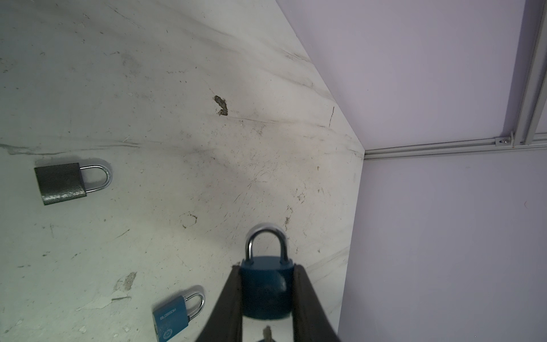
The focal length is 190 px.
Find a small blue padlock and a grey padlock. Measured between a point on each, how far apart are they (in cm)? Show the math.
Small blue padlock: at (171, 317), depth ≈ 23.3 cm
Grey padlock: at (61, 185), depth ≈ 17.4 cm
Offset across the image ≈ 16.9 cm
Depth offset = 23.3 - 17.4 = 5.9 cm
Distance = sqrt(offset across the image^2 + depth offset^2) = sqrt(16.9^2 + 5.9^2) = 17.9 cm
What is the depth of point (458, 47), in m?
0.396
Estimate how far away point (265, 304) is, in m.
0.072
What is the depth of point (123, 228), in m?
0.215
